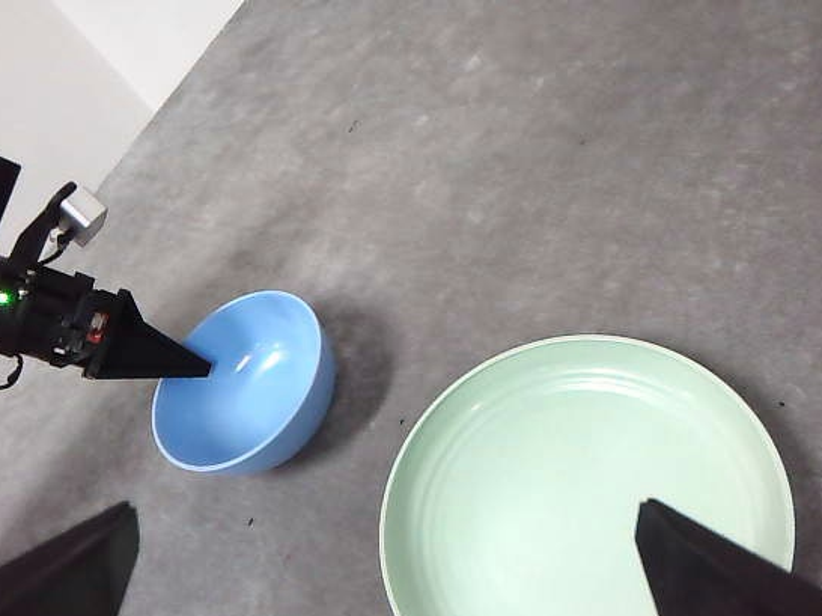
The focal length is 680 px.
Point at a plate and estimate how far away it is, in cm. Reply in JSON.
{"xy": [587, 527], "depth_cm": 34.6}
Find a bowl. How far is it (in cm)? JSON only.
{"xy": [249, 386], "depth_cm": 50.0}
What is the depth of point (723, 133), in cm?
43.5
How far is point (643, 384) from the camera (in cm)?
36.3
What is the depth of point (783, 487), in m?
0.298
